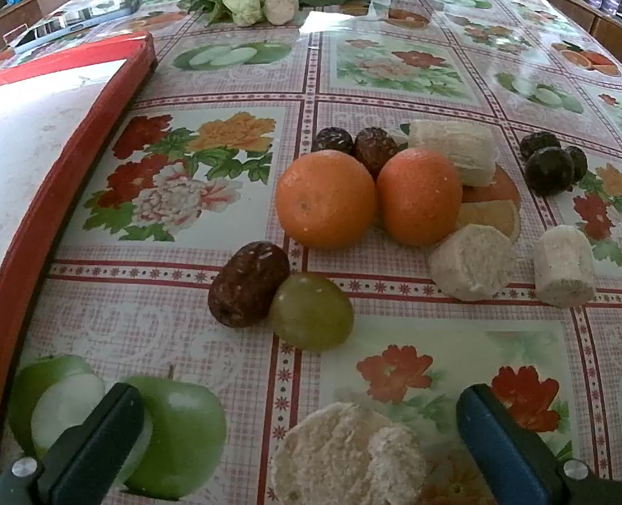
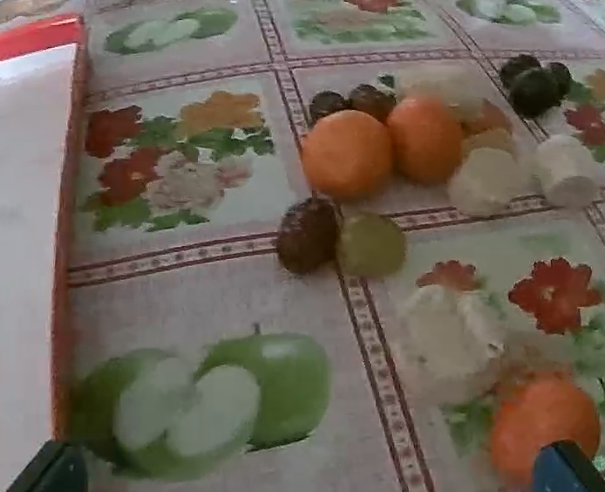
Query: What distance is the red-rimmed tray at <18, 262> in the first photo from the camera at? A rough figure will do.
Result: Approximately 4 inches.
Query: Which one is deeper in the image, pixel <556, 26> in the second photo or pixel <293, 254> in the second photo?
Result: Farther: pixel <556, 26> in the second photo
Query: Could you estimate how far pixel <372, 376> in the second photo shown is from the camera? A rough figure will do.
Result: Roughly 7 inches.
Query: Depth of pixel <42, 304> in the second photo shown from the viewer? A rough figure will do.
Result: 7 inches or so.
